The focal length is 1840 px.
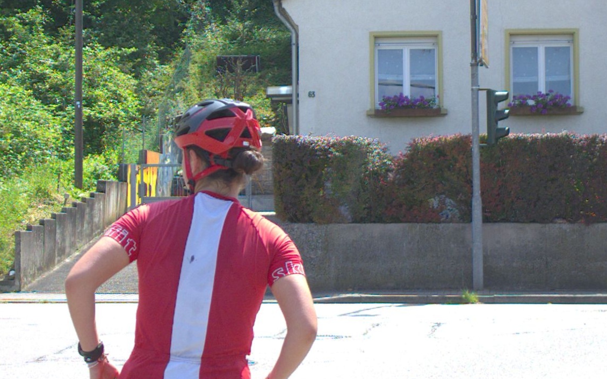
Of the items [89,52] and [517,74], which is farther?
[89,52]

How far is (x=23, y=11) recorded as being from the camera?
53695mm

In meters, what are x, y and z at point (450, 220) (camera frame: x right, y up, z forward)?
(2.37, -0.50, 29.75)

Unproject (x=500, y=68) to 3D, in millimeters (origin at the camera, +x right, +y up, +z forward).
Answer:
(3733, 2269, 34953)

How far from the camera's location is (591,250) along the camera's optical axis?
96.6 ft

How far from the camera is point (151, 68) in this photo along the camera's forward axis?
53.2 metres

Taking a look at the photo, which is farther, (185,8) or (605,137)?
(185,8)

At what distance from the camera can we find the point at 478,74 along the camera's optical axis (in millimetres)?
34974

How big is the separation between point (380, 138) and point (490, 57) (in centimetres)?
605

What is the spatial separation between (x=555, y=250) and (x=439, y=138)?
257cm

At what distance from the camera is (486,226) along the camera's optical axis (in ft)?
97.2

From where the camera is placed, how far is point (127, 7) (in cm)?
5487

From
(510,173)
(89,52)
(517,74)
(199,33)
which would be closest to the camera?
(510,173)

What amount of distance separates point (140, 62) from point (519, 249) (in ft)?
78.1

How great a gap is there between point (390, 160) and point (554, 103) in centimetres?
594

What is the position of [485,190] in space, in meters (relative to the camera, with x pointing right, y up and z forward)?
(2.91, -0.02, 29.54)

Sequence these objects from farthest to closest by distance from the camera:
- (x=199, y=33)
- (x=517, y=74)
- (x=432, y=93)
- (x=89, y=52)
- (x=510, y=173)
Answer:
1. (x=199, y=33)
2. (x=89, y=52)
3. (x=432, y=93)
4. (x=517, y=74)
5. (x=510, y=173)

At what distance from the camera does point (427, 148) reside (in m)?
29.6

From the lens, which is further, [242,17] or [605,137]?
[242,17]

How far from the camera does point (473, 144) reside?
29.5 meters

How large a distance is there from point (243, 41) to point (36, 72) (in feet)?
47.7

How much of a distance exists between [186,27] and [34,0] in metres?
9.42

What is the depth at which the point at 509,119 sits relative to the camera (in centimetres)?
2922
